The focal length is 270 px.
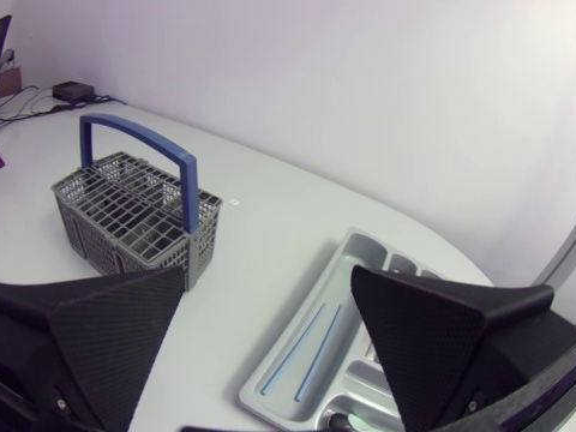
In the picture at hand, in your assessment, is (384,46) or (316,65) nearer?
(384,46)

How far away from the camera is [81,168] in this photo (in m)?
0.321

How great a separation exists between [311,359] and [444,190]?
1.920ft

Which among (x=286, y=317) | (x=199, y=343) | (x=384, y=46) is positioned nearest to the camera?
(x=199, y=343)

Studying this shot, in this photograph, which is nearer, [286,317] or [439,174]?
[286,317]

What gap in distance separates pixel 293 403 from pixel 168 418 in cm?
14.7

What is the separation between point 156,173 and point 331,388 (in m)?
0.376

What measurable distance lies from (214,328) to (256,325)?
0.191 ft

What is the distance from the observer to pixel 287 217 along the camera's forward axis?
1.865 feet

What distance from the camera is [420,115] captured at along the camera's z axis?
1.967 feet

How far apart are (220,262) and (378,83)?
55.3 centimetres

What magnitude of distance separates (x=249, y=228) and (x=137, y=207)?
24.3 centimetres

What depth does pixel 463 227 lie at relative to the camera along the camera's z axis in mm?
693

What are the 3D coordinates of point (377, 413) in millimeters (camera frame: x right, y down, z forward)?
(111, 238, 252)

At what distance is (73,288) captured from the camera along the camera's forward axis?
4.7 cm

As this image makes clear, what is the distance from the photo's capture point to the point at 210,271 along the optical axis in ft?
1.335

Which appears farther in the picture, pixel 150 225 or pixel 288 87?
pixel 288 87

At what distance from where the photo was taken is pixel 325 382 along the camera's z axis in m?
0.289

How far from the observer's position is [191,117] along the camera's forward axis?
823 millimetres

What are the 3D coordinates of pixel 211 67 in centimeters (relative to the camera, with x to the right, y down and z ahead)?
(-22.6, -44.7, 71.3)

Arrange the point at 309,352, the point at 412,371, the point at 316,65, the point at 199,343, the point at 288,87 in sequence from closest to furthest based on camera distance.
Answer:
the point at 412,371 → the point at 199,343 → the point at 309,352 → the point at 316,65 → the point at 288,87

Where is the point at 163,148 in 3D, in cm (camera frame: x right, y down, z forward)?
(-12.3, -6.7, 24.6)

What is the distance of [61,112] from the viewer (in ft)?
2.345
